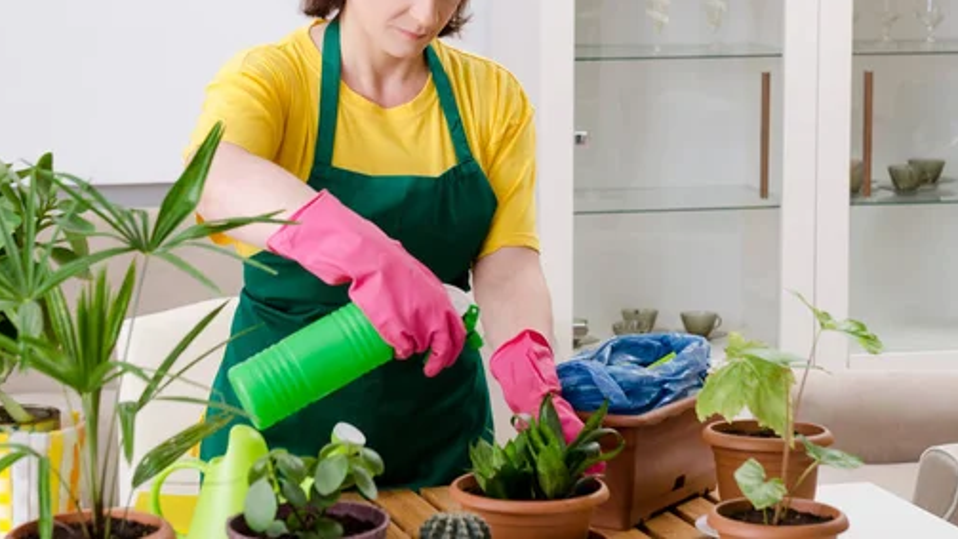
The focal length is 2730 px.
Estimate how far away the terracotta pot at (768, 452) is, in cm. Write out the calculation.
Endpoints: (703, 439), (833, 436)
Actual size: about 12.6 cm
Apparent size = sqrt((833 - 703)^2 + (439 - 436)^2) = 130 px
Distance = focal length * actual size / apparent size = 2730 * 12.6 / 130 = 264.6 cm
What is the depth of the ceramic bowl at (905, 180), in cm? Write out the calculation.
Endpoints: (889, 176), (923, 176)
Actual size: about 6.2 cm
Apparent size = 923 - 889 = 34 px
Distance = focal length * actual size / apparent size = 2730 * 6.2 / 34 = 497.8 cm
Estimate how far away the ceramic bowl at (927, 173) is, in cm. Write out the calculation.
Endpoints: (909, 162), (945, 162)
Actual size: about 6.6 cm
Apparent size = 945 - 909 = 36 px
Distance = focal length * actual size / apparent size = 2730 * 6.6 / 36 = 500.5 cm
